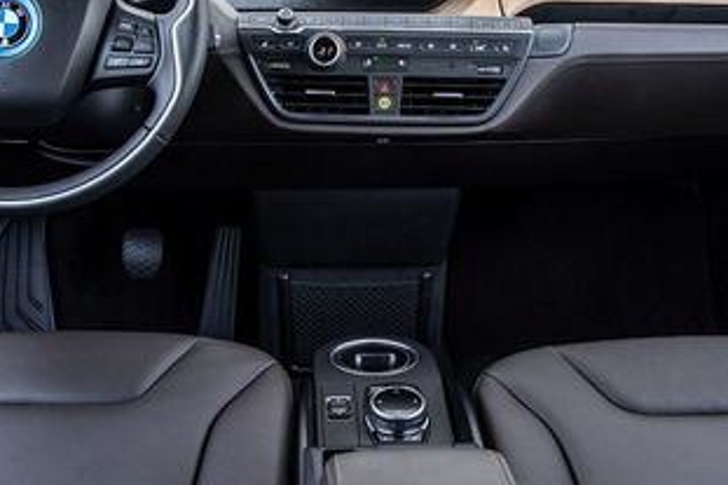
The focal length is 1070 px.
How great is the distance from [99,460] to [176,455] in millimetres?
85

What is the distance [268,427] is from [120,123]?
0.50 m

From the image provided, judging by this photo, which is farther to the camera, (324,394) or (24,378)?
(324,394)

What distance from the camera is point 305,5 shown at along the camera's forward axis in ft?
6.04

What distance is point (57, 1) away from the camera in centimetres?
132

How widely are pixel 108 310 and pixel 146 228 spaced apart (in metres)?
0.19

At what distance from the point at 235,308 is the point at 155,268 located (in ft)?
0.60

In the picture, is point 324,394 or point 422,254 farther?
point 422,254

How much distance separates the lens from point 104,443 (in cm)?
124

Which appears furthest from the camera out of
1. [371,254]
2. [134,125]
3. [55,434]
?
[371,254]

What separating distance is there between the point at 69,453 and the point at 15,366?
0.62ft

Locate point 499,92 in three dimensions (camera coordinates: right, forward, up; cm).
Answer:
(22, 170, 24)

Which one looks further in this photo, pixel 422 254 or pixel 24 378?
pixel 422 254

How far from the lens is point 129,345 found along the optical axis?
1.41 metres

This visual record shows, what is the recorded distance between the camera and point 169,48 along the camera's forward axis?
1.33 meters

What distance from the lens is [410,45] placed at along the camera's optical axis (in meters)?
1.64

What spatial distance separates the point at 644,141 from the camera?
1885 mm

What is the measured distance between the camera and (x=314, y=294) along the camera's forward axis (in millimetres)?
2002

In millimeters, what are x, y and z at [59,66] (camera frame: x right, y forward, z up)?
(-377, 1317, 218)

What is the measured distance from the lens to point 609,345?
1.49 m

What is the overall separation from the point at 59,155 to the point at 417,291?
0.71 m

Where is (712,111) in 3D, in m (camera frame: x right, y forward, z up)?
(0.59, 1.82, 0.22)

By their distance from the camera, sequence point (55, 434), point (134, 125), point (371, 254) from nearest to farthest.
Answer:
point (55, 434)
point (134, 125)
point (371, 254)
